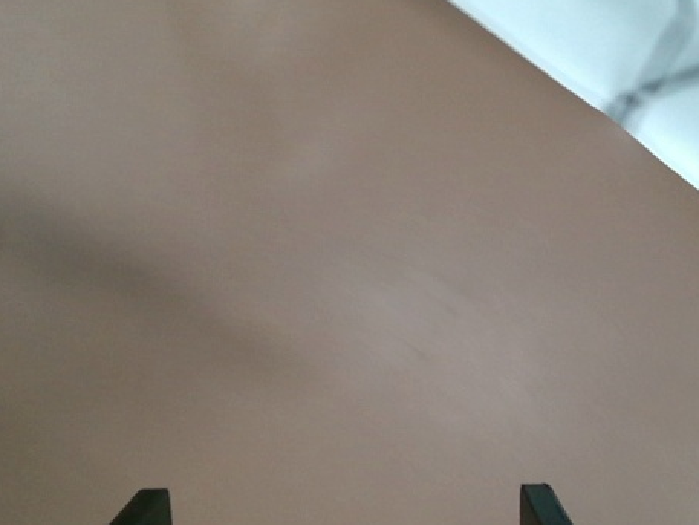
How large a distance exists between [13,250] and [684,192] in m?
0.599

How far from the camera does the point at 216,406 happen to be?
1.650 ft

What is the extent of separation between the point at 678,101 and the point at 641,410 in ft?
0.992

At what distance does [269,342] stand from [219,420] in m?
0.078

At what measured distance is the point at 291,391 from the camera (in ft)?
1.671

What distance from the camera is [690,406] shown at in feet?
1.789

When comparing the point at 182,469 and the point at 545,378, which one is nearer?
the point at 182,469

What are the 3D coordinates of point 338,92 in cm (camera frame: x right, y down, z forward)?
(-0.9, -14.8, 52.1)

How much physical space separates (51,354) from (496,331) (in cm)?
37.7

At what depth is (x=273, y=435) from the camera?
1.663 feet

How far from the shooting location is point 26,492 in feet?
1.594

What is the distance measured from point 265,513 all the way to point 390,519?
0.360 feet

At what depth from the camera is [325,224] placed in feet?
1.693

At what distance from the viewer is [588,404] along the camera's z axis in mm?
536

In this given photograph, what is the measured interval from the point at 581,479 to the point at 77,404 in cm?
45.0

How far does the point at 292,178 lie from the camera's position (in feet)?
1.688

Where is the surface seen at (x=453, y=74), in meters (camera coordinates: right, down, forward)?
(0.094, -0.169, 0.532)

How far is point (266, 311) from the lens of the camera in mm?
509

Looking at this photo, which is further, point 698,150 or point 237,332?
point 698,150

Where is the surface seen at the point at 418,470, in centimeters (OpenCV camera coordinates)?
(6.1, 18.5, 51.9)

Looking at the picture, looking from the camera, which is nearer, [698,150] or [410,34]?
[410,34]
